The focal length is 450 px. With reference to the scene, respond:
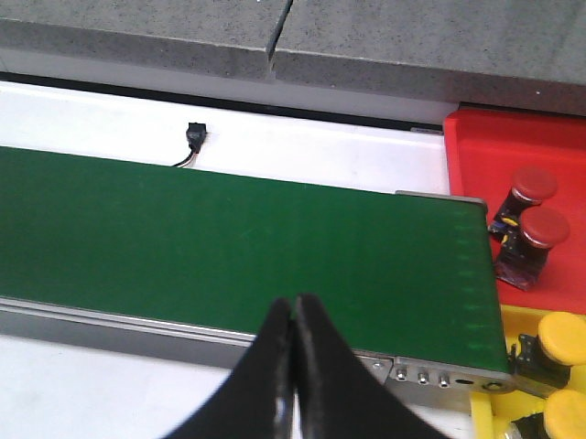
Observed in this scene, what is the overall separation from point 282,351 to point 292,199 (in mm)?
308

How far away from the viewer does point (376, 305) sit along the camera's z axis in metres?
0.328

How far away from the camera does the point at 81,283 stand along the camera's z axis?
33.7 centimetres

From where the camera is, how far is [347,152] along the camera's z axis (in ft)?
1.749

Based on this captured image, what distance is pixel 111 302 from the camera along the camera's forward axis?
327 millimetres

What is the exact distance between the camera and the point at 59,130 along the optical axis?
553 millimetres

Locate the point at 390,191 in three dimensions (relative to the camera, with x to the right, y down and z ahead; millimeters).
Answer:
(110, -19, 493)

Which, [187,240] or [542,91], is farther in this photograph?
[542,91]

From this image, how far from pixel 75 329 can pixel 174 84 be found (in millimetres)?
339

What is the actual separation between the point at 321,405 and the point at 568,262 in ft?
1.461

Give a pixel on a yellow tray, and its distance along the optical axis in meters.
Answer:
(513, 323), 0.375 meters

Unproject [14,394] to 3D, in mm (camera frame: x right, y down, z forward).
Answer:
(-215, 145, 354)

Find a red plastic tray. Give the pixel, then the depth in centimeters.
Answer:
(476, 145), 53.6 centimeters

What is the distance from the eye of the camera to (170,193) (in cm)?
39.3

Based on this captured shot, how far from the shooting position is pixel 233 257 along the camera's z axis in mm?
353

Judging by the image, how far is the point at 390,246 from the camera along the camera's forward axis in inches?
14.24

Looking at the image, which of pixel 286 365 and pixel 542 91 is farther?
pixel 542 91

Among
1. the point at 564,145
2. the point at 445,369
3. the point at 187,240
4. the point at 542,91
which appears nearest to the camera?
the point at 445,369

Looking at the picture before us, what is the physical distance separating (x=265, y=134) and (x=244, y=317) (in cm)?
28.5
